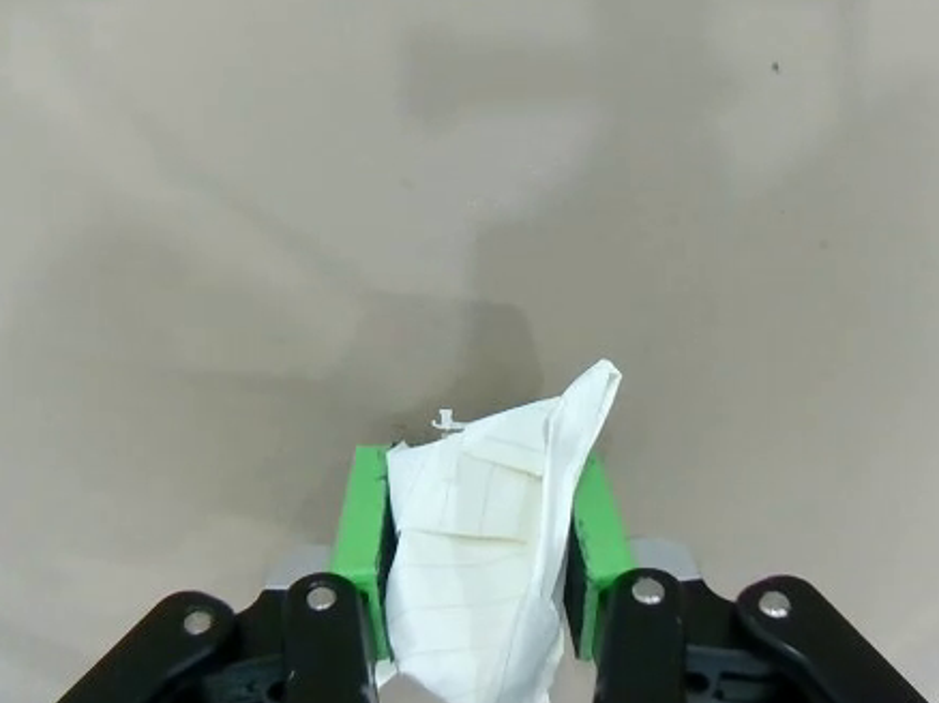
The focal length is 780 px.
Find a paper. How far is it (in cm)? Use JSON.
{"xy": [481, 496], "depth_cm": 12.7}
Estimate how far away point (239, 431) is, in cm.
16.0
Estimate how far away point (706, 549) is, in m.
0.154
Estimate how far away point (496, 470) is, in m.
0.129
